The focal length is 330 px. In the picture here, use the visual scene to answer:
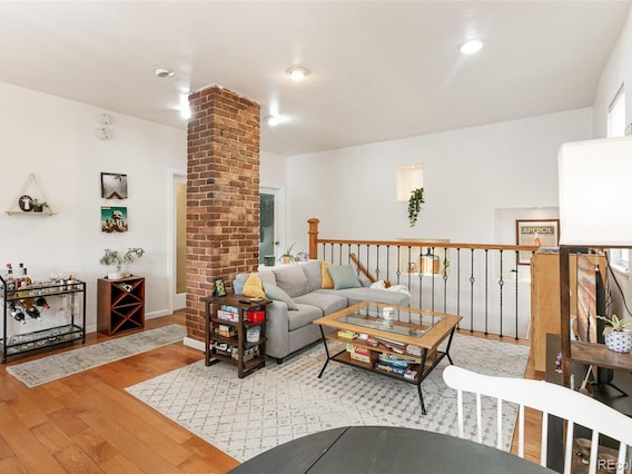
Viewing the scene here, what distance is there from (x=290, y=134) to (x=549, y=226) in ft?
12.7

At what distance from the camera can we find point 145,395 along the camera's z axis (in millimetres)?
2438

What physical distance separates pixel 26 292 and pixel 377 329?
3.33 m

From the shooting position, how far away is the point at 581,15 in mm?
2224

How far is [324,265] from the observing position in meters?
4.59

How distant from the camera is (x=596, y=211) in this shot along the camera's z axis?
1064 millimetres

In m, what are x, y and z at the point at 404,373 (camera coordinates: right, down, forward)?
(0.66, 1.01, 2.45)

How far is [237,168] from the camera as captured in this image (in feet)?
11.4

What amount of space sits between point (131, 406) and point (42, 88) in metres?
3.31

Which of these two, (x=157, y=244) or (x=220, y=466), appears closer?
(x=220, y=466)

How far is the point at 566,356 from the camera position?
123 centimetres

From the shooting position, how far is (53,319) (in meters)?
3.65

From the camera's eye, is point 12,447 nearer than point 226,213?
Yes

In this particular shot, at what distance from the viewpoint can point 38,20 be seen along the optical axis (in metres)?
2.25

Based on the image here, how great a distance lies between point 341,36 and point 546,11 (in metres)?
1.36

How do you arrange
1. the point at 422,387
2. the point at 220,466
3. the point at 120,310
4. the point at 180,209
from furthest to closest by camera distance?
the point at 180,209 > the point at 120,310 > the point at 422,387 > the point at 220,466

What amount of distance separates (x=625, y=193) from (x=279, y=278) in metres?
3.15

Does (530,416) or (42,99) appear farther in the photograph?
(42,99)

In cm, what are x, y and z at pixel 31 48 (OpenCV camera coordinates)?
(-226, -150, 261)

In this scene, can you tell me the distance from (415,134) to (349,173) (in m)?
1.34

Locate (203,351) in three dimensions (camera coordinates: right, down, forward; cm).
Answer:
(-114, 115, 332)

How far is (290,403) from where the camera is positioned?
2342 millimetres

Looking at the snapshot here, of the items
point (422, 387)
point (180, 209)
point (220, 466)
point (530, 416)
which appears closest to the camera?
point (220, 466)
